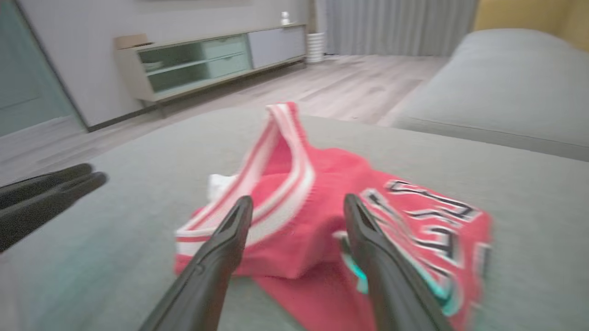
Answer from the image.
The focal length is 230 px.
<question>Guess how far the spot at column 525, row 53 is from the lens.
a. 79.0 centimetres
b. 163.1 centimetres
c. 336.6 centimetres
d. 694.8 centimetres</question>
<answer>a. 79.0 centimetres</answer>
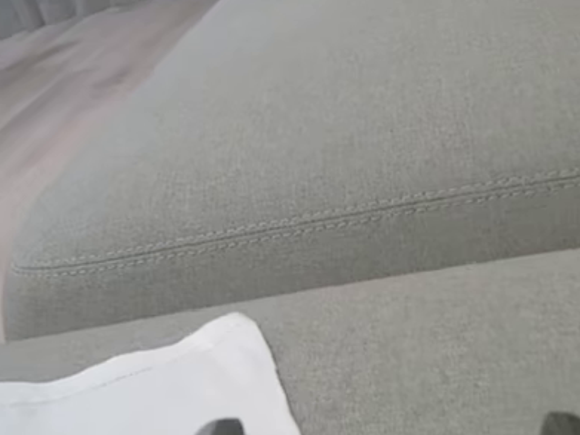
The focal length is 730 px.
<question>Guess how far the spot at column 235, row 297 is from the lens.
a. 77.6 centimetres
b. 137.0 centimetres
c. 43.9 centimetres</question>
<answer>c. 43.9 centimetres</answer>
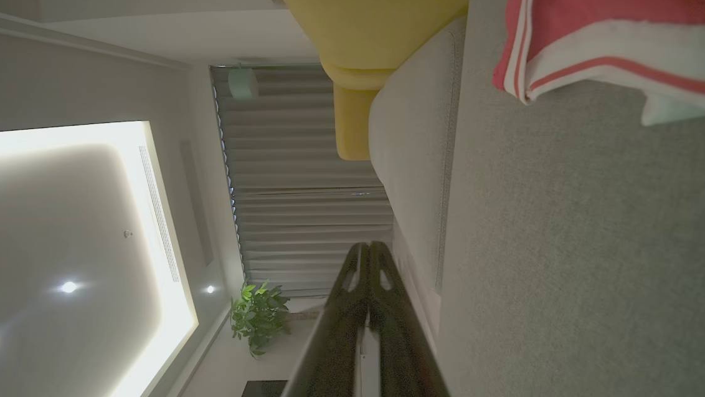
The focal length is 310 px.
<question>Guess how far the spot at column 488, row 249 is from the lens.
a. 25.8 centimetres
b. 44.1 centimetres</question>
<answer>a. 25.8 centimetres</answer>
